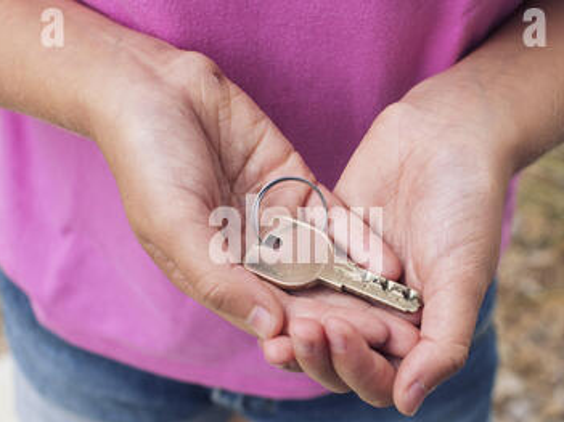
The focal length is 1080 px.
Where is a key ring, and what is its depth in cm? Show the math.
Position in the image: (278, 182)
Endpoints: (251, 207), (323, 194)
Size in pixels = √((323 - 251)² + (207 - 194)²) = 73 px
True size ≈ 2.5 cm
Depth = focal length × true size / size in pixels = 1080 × 2.5 / 73 = 37.0 cm
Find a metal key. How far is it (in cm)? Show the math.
Position in the image: (320, 267)
Endpoints: (256, 244), (420, 302)
Size in pixels = √((420 - 256)² + (302 - 244)²) = 174 px
True size ≈ 5.9 cm
Depth = focal length × true size / size in pixels = 1080 × 5.9 / 174 = 36.6 cm
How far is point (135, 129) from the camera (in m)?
0.33
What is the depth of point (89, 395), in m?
0.41
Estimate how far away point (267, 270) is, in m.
0.36
